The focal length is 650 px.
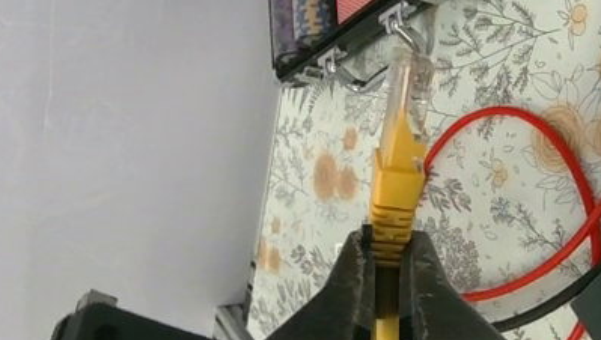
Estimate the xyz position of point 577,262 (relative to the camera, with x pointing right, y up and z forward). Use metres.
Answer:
(0.155, -0.052, 0.345)

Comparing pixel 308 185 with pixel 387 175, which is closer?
pixel 387 175

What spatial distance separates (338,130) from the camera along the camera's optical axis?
1.936ft

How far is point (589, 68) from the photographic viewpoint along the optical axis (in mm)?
340

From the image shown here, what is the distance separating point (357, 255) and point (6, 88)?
630mm

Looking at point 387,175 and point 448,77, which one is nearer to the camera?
point 387,175

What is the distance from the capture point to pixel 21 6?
0.654 metres

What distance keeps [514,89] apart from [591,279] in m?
0.132

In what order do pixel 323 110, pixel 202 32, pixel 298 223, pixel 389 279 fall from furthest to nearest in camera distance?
1. pixel 202 32
2. pixel 298 223
3. pixel 323 110
4. pixel 389 279

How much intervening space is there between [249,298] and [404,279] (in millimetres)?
740

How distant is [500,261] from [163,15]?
0.463 metres

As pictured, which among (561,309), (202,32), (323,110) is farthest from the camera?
(202,32)

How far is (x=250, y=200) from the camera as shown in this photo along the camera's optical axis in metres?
0.825

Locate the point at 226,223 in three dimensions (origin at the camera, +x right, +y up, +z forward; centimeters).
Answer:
(-8.6, -6.6, 82.4)

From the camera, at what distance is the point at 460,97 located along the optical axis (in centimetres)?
43.9

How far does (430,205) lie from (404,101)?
1.165ft

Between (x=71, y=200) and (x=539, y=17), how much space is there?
54.1cm

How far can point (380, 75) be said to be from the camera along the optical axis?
0.515 m

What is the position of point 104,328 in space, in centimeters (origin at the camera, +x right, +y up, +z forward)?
(-5.3, -4.4, 19.0)

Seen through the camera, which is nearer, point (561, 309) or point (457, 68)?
point (561, 309)

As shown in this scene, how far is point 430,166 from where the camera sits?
18.32 inches

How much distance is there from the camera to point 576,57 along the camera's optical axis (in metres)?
0.349

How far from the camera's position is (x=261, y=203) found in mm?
747
